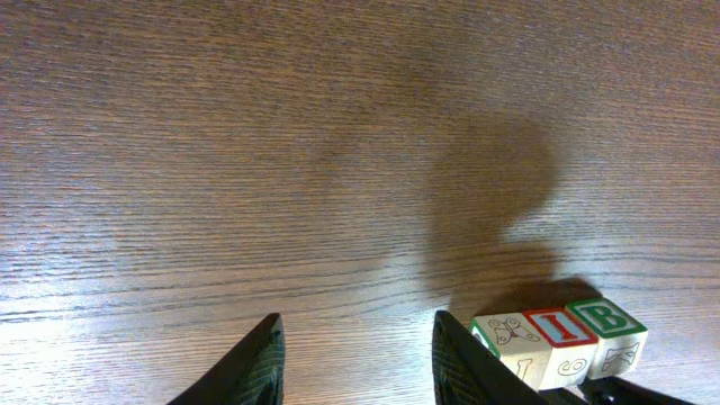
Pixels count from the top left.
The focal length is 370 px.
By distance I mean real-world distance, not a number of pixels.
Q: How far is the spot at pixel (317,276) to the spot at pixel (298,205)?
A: 3.8 centimeters
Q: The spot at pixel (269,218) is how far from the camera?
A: 15.9 centimeters
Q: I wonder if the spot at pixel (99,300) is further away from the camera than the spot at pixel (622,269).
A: No
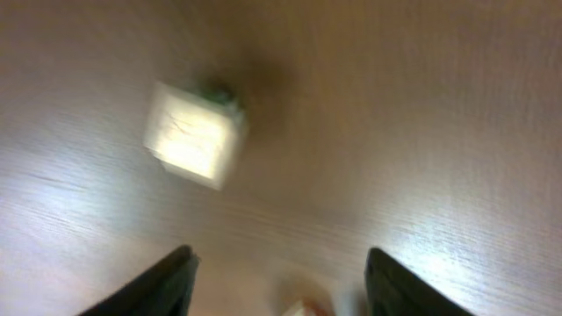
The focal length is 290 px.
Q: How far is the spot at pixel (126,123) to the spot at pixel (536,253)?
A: 24.1 centimeters
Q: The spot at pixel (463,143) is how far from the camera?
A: 14.3 centimeters
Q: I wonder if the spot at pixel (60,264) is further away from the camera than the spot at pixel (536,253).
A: Yes
